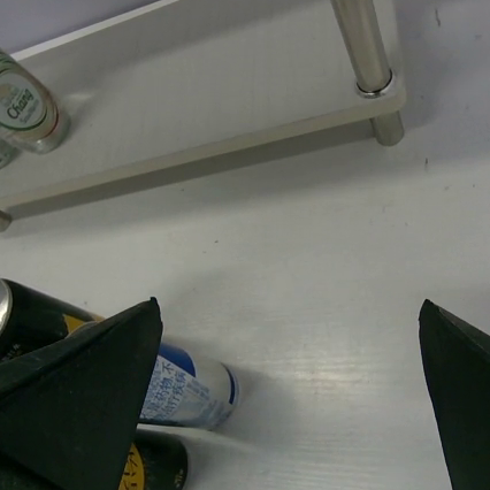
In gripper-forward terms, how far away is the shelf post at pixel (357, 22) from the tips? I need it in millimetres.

210mm

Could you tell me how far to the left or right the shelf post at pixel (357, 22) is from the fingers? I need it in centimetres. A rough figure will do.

4cm to the right

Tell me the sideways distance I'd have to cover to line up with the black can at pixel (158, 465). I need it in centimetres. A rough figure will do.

9cm to the left

